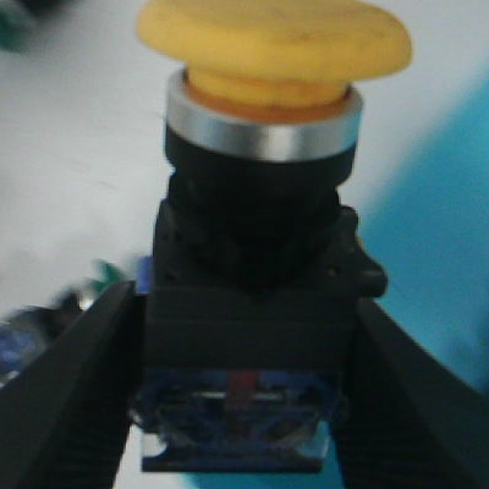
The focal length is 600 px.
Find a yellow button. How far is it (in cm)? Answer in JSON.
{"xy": [258, 45], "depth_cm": 8.0}
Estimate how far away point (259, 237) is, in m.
0.093
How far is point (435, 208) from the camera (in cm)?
34.6
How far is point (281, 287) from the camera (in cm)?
9.6
